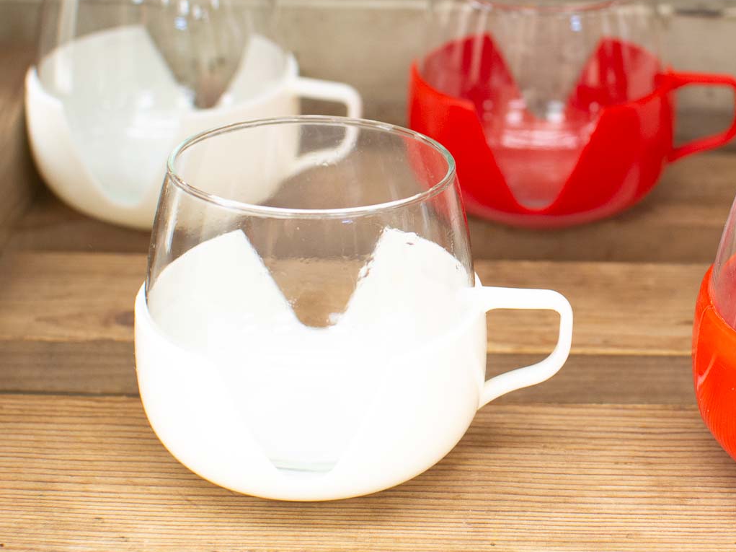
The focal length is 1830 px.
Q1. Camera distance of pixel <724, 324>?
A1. It's 48.0 cm away.

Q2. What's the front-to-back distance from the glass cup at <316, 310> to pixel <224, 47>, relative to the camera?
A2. by 13.4 cm

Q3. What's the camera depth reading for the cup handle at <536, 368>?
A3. It's roughly 49.1 cm from the lens.

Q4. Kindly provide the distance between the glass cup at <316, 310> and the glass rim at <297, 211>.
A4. Straight line: 5.4 cm.

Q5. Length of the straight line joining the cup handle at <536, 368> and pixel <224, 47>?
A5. Straight line: 20.0 cm.

